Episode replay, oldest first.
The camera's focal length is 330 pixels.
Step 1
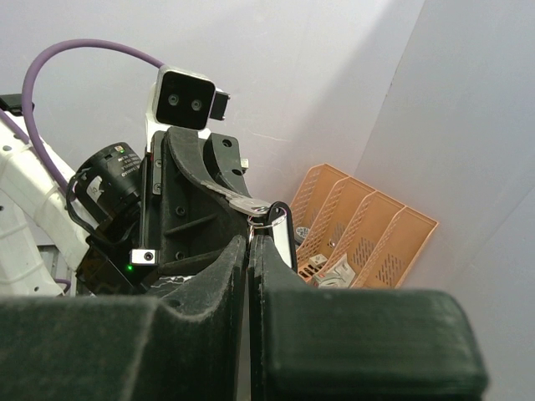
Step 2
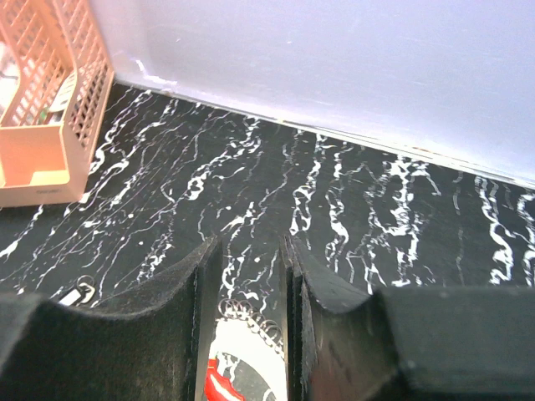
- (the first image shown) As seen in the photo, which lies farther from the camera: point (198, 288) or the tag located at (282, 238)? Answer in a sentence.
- I think the tag located at (282, 238).
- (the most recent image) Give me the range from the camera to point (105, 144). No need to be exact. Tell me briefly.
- Roughly 21 inches from the viewpoint.
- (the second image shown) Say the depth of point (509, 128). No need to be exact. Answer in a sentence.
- Point (509, 128) sits about 19 inches away.
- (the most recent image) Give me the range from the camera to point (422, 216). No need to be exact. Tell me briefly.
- 18 inches or so.
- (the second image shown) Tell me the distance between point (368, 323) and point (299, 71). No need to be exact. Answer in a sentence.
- My estimate is 21 inches.
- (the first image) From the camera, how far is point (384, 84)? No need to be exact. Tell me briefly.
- Roughly 34 inches.
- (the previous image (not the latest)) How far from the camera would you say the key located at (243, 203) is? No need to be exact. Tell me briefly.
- 7 inches from the camera.
